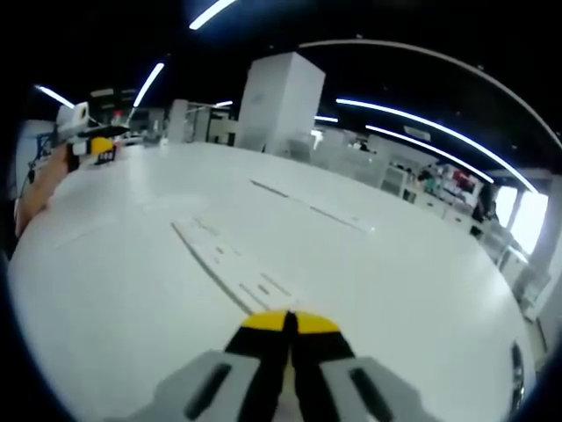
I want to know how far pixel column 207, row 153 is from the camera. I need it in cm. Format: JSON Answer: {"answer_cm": 73.0}
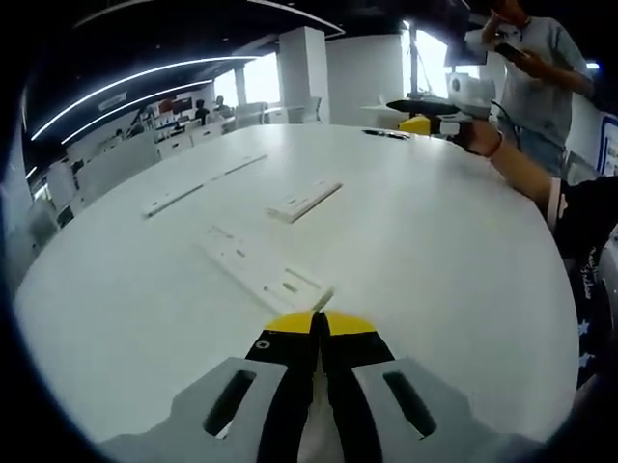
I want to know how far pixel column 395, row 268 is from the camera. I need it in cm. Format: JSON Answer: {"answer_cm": 15.5}
